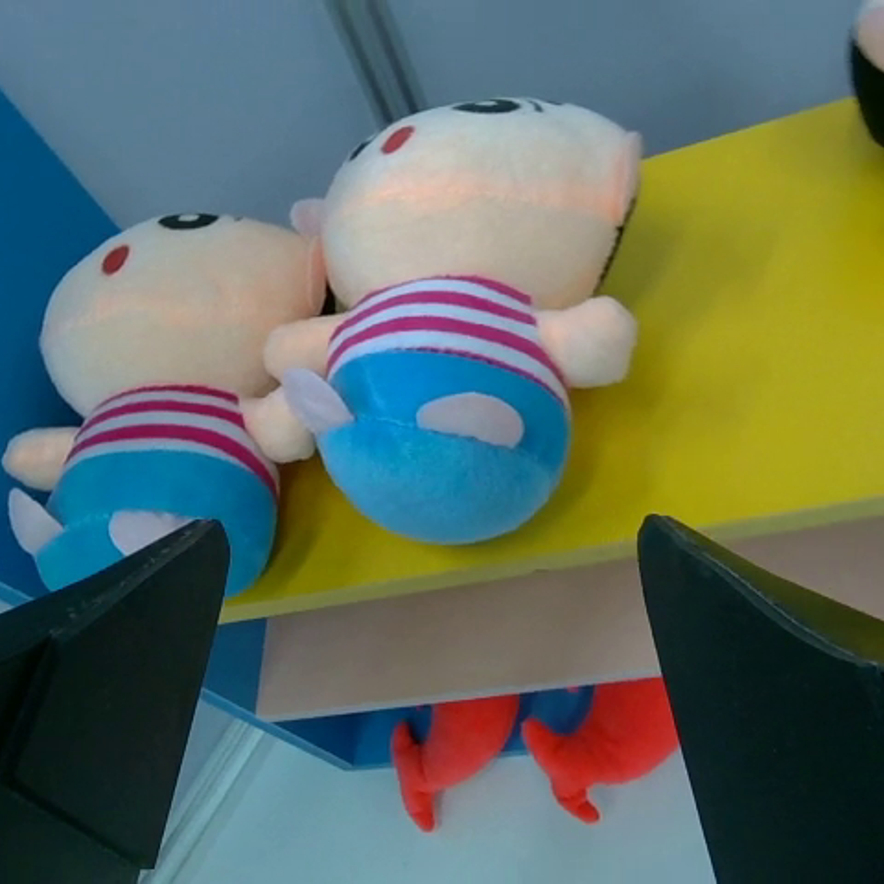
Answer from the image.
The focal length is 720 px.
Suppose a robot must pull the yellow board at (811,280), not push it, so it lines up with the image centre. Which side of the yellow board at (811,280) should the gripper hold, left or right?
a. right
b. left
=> b. left
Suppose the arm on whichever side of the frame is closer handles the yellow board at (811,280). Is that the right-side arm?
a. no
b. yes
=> b. yes
